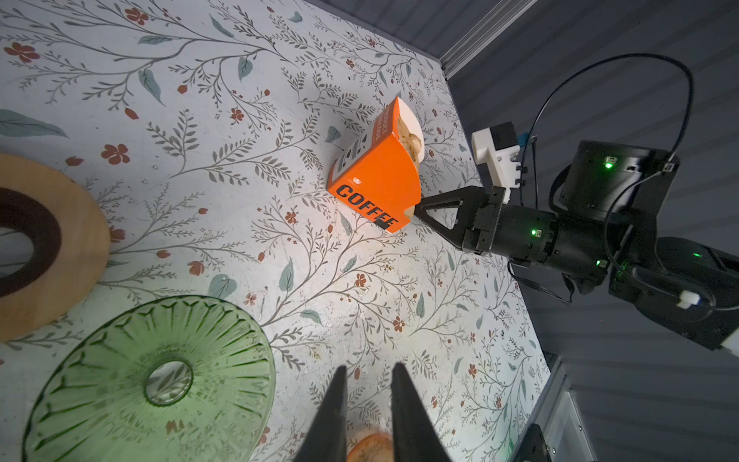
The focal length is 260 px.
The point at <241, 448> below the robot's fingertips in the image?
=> yes
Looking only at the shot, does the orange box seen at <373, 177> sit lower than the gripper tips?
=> no
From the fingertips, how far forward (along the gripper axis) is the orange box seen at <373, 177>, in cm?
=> 21.4 cm
